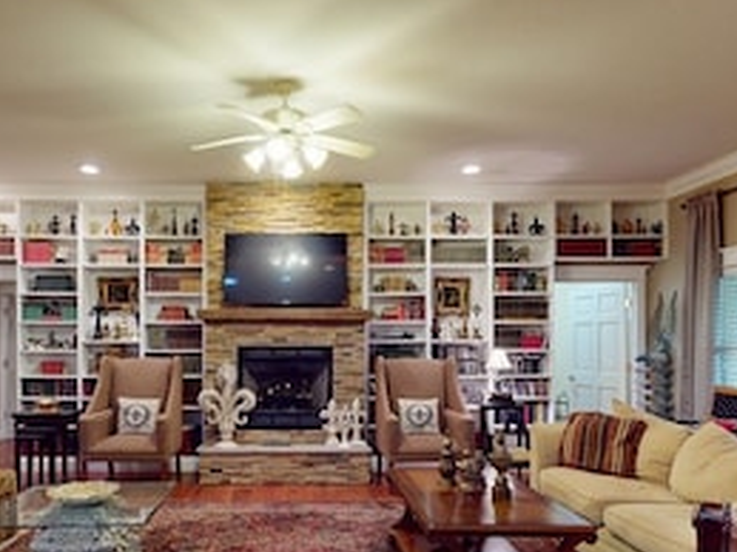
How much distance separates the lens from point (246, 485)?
5697 millimetres

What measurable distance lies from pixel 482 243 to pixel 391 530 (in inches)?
149

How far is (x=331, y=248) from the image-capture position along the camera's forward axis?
6.68 m

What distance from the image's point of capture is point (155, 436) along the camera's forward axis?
220 inches

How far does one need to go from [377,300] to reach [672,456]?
353 cm

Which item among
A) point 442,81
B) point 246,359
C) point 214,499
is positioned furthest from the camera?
point 246,359

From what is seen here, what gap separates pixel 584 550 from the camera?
3752mm

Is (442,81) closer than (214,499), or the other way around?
(442,81)

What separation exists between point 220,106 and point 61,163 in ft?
7.73

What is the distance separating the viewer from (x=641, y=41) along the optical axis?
12.0 ft

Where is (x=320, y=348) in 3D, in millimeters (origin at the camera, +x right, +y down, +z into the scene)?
(-509, 731, 6583)

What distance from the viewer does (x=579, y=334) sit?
26.3 ft

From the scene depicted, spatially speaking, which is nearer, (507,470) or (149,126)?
(507,470)

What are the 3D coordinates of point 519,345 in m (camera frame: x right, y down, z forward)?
(1.49, 0.75, 7.19)

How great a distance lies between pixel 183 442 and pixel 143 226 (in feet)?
7.09

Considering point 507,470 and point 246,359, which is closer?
point 507,470

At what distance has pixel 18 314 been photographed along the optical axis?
6.51 metres

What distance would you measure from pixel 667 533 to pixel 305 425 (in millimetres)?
3992

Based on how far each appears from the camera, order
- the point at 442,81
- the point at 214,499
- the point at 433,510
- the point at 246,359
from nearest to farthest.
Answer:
1. the point at 433,510
2. the point at 442,81
3. the point at 214,499
4. the point at 246,359

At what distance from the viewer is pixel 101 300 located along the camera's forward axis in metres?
6.75

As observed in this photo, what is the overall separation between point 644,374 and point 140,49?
573cm

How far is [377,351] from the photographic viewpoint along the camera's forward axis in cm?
697

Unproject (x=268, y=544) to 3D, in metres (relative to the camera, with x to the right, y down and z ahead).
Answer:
(-0.61, 1.63, 3.92)
